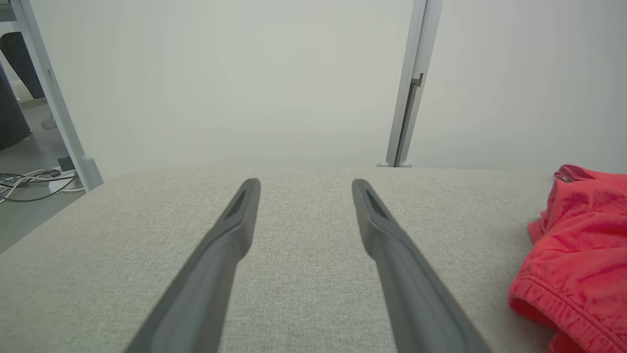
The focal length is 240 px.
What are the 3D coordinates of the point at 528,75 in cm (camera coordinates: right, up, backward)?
(59.3, 25.9, -63.4)

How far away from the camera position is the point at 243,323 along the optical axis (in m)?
0.192

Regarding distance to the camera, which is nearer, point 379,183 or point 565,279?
point 565,279

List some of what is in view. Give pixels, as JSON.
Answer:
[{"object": "floor", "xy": [26, 213]}]

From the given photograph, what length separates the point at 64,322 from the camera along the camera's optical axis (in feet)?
0.613

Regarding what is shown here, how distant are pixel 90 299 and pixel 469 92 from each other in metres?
0.854

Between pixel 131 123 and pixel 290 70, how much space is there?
52.3 centimetres

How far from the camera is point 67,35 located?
611mm

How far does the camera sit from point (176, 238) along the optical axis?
0.275m

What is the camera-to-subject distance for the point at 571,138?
0.713 metres

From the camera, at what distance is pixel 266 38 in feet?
2.004

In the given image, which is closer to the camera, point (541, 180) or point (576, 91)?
point (541, 180)

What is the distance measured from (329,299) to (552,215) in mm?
235

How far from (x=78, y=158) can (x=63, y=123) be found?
5.09 inches

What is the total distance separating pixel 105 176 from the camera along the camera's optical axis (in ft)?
2.713

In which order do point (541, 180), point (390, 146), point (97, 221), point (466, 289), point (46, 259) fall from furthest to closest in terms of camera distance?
1. point (390, 146)
2. point (541, 180)
3. point (97, 221)
4. point (46, 259)
5. point (466, 289)

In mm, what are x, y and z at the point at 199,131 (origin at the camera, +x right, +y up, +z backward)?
(-349, 120, -737)

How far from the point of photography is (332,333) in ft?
0.610
